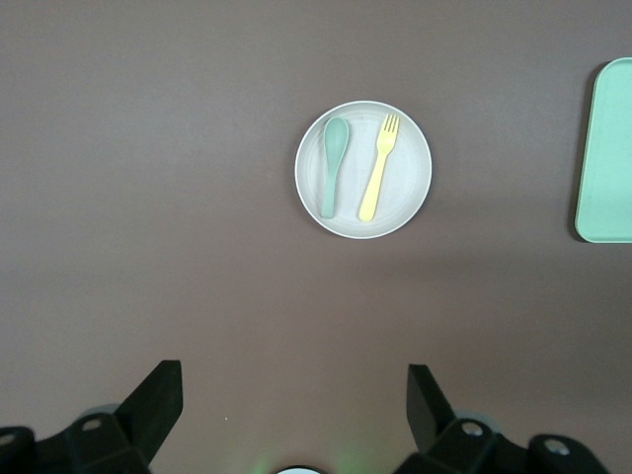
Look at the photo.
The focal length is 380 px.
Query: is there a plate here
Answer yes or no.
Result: Yes
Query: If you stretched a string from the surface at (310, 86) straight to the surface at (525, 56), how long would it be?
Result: 12.3 inches
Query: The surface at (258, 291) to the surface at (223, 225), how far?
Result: 4.7 inches
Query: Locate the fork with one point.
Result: (375, 170)
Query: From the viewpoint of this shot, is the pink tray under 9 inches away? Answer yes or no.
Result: There isn't a pink tray in this view.
